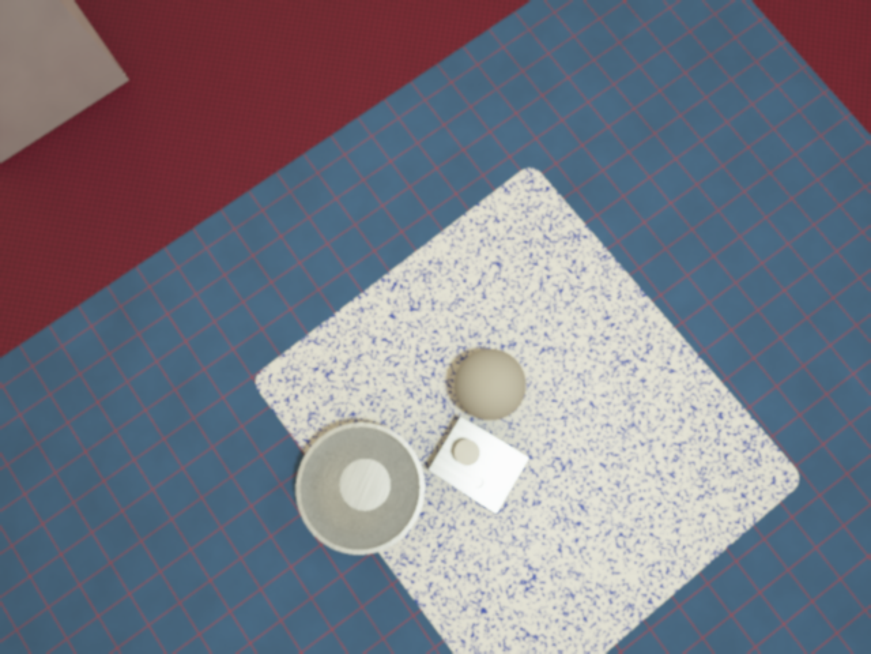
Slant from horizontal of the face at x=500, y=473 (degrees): 0
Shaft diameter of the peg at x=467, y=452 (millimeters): 23
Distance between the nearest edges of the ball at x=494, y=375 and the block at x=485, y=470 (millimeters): 7
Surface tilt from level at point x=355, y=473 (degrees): 0
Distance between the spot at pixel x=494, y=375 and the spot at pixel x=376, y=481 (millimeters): 155
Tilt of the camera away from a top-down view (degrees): 9
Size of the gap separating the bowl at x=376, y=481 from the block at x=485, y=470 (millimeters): 10
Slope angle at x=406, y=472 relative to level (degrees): 49
